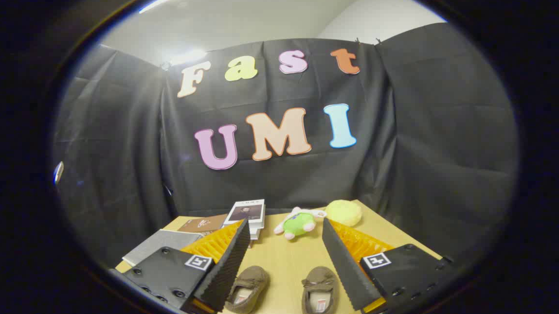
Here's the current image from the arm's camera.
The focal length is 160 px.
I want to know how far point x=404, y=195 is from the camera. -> Around 70.7 centimeters
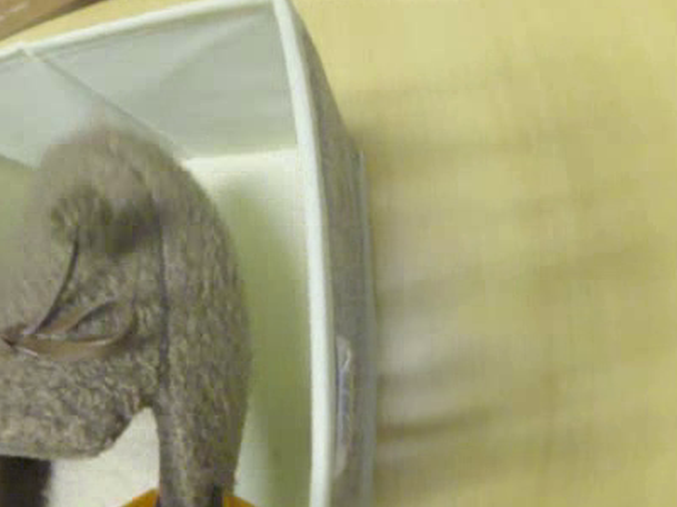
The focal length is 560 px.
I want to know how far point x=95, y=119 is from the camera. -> Around 24.7 centimeters
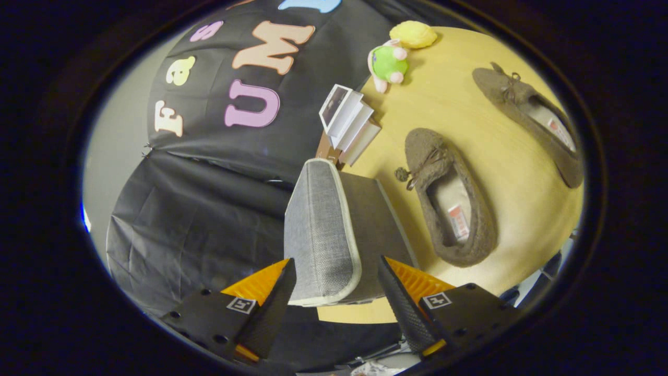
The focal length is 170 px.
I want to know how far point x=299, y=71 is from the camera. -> Around 61.6 centimeters
